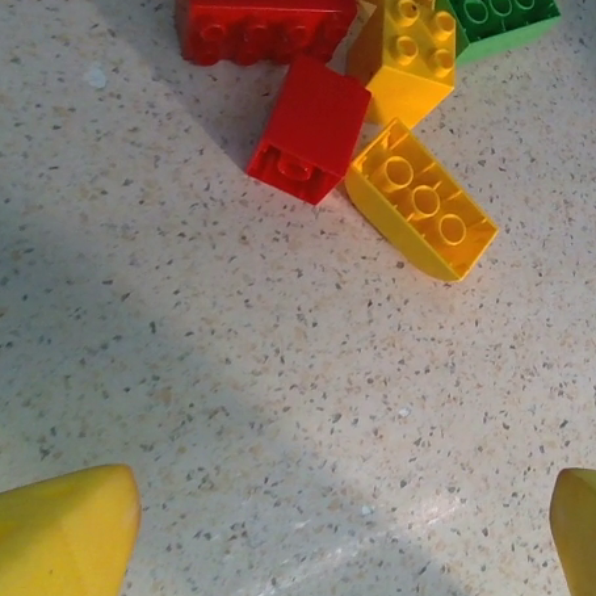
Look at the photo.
> To keep the yellow brick located at x=427, y=205 in the shot while discarding one half, right or left, which half goes?
1. left
2. right
1. left
> If the aim is to nudge the yellow brick located at x=427, y=205 so it ends up further from the red brick located at x=311, y=129, should the gripper contact the yellow brick located at x=427, y=205 on its left or right side from the camera's perspective?
1. left
2. right
1. left
